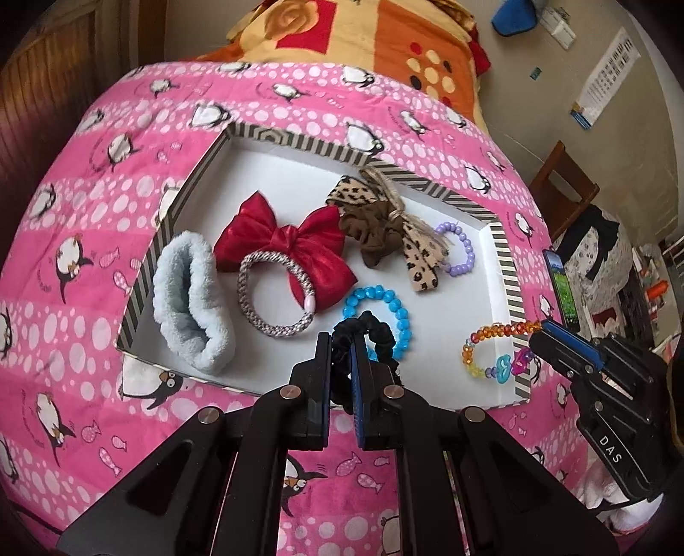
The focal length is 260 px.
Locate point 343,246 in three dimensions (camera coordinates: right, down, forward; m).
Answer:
(0.004, -0.026, 0.207)

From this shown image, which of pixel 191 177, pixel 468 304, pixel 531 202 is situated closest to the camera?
pixel 191 177

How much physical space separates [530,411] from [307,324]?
0.284 m

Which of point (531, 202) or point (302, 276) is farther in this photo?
point (531, 202)

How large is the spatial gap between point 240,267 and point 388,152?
0.779 ft

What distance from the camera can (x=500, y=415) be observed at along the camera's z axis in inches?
8.24

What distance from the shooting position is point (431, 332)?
0.221m

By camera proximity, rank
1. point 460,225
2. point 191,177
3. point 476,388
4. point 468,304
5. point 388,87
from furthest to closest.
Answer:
point 388,87
point 460,225
point 468,304
point 476,388
point 191,177

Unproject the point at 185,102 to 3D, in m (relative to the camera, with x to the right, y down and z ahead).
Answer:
(-0.194, -0.226, 0.236)

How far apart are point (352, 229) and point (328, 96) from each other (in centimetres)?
24.6

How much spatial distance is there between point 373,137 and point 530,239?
11.87 inches

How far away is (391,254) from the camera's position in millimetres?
242

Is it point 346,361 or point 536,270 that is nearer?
point 346,361

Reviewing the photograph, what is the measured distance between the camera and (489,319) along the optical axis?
25.3cm

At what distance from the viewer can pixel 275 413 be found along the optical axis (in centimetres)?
6.8

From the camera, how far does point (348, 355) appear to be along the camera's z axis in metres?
0.114

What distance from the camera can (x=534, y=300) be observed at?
30.2 cm

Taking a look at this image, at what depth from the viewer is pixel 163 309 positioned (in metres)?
0.119

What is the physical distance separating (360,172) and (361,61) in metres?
0.273

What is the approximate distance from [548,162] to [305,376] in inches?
39.83

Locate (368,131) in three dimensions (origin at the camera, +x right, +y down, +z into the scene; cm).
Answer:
(3.9, -19.3, 30.2)

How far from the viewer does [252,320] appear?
0.172 m

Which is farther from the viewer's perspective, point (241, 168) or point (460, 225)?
point (460, 225)
